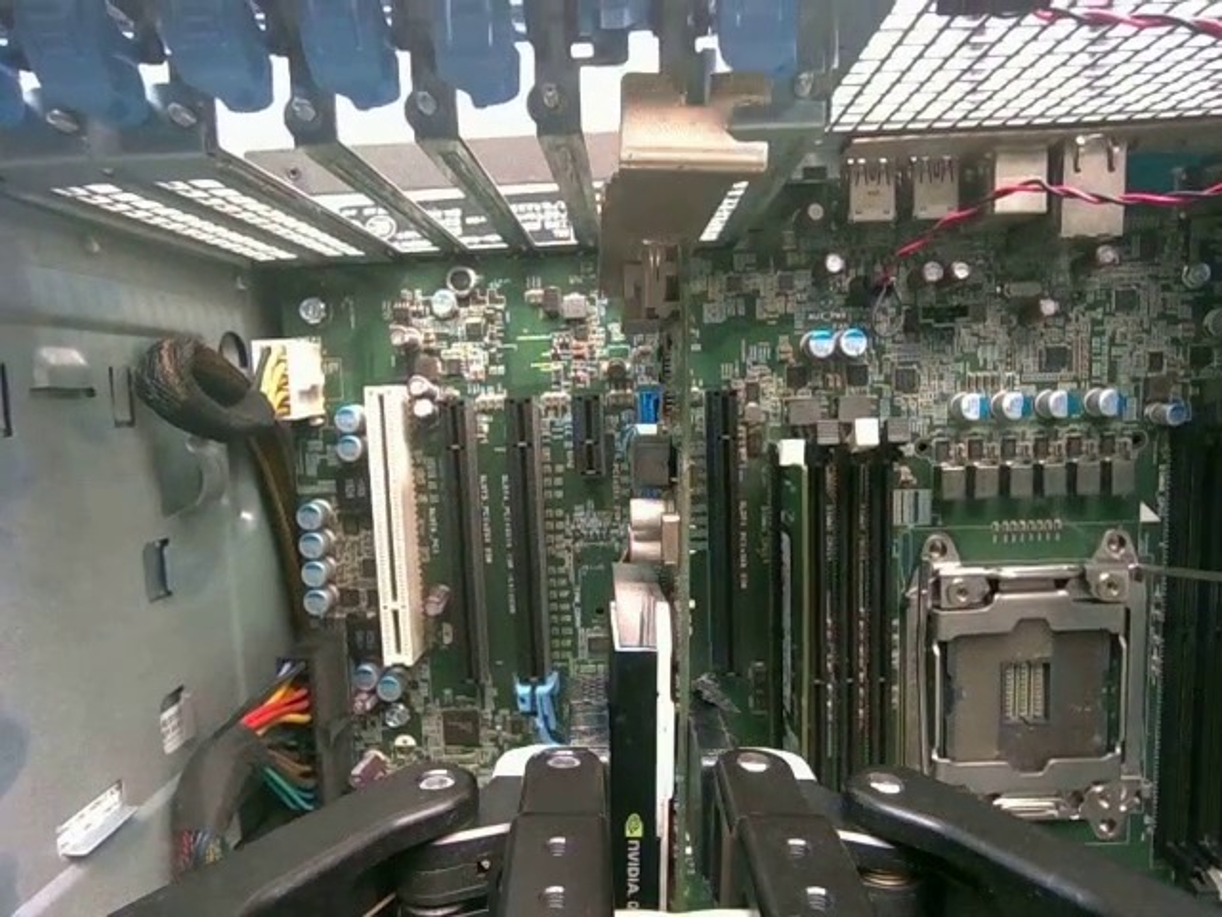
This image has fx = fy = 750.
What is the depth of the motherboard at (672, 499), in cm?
23.7
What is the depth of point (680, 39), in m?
0.114
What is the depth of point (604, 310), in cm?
23.2
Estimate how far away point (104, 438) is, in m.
0.167
